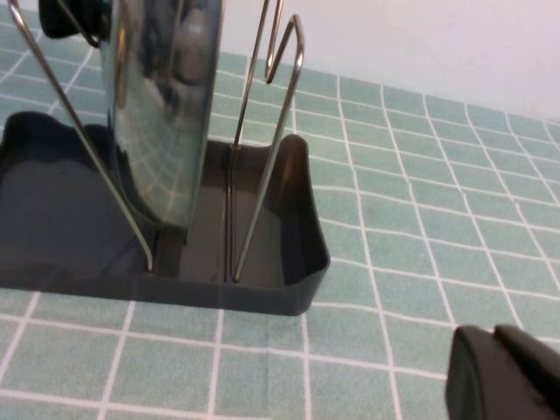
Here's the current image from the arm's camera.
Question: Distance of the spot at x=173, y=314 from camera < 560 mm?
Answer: yes

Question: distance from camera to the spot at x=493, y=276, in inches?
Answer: 16.4 in

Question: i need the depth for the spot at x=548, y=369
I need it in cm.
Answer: 9.5 cm

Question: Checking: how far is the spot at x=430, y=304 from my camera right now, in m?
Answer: 0.375 m

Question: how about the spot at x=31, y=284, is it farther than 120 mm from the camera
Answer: yes

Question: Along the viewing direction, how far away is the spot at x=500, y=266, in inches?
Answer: 16.9 in

